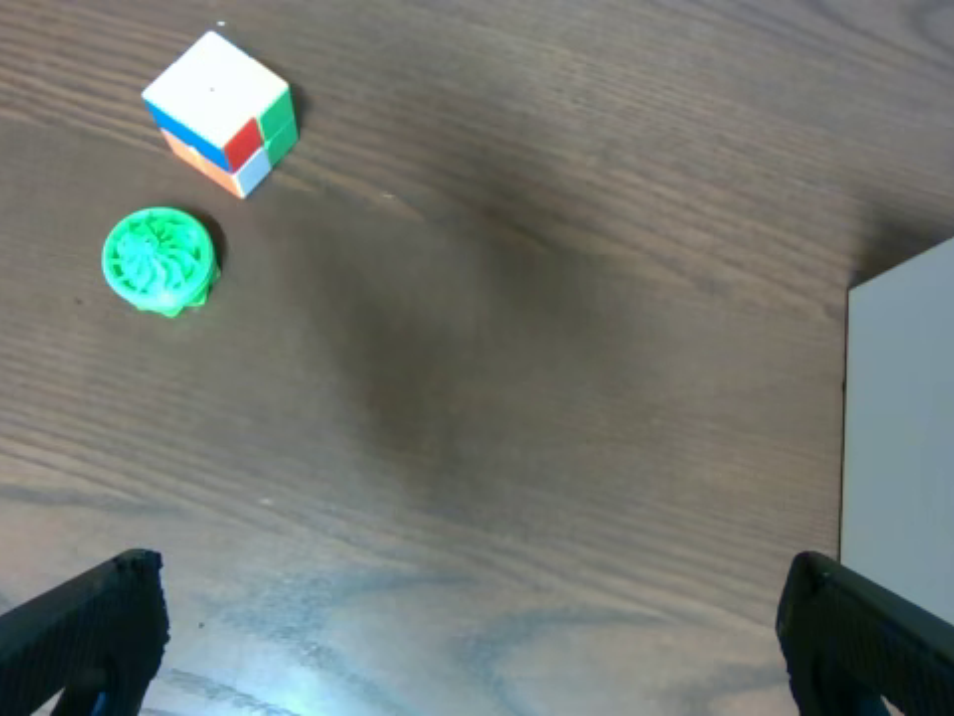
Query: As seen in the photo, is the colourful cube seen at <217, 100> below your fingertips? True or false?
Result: false
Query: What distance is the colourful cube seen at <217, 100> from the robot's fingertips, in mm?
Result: 293
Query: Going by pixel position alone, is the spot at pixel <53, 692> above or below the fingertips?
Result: below
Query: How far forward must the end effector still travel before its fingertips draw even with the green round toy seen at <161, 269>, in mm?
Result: 230
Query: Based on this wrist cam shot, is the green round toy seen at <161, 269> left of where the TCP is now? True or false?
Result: true
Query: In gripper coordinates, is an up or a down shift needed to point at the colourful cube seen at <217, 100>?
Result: up
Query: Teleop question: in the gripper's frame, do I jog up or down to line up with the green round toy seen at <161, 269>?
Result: down
